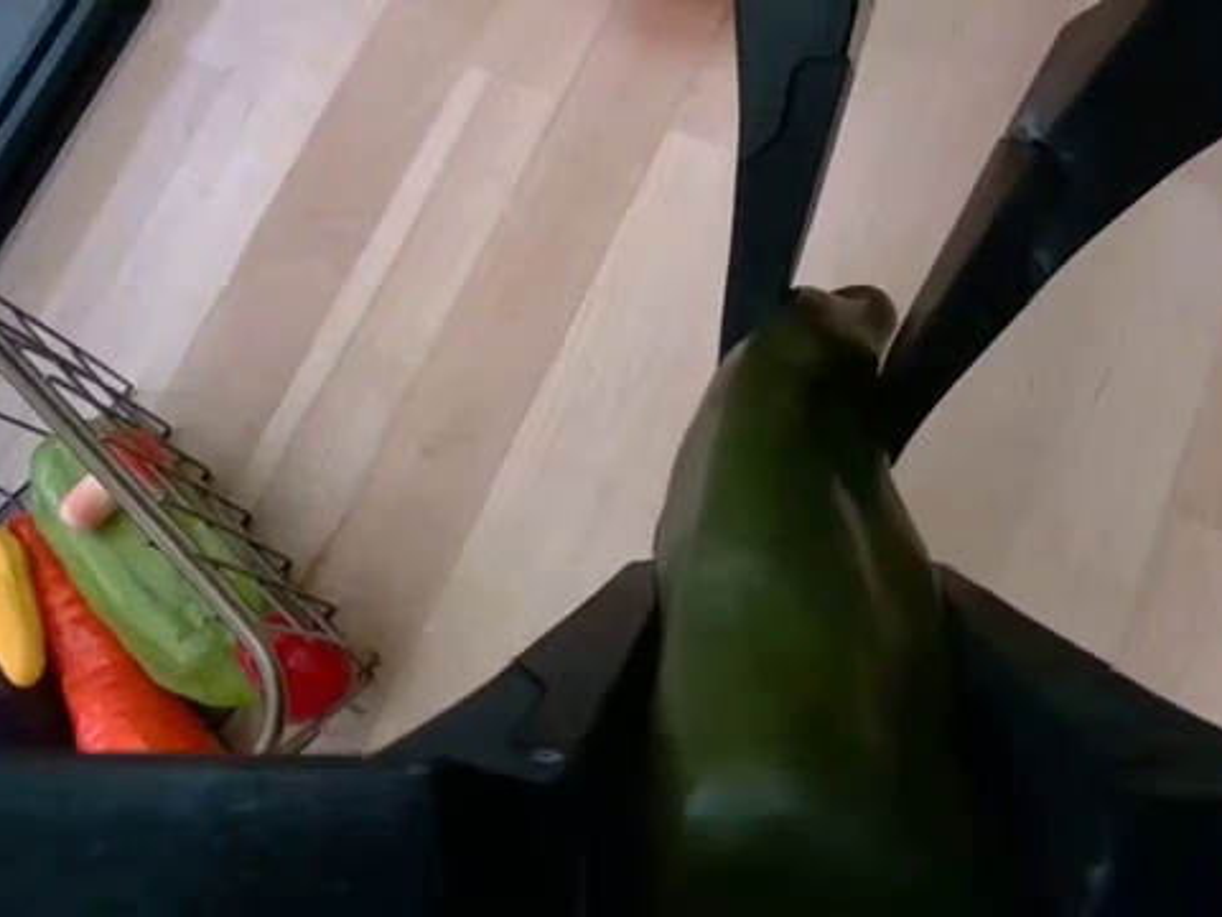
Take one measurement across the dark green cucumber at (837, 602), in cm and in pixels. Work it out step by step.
Actual span ≈ 2.9 cm
Edge pixels: (662, 604), (940, 601)
Span in the image = √((940 - 662)² + (604 - 601)²) = 278 px
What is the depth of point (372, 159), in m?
0.344
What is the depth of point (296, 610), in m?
0.283
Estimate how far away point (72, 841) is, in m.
0.038
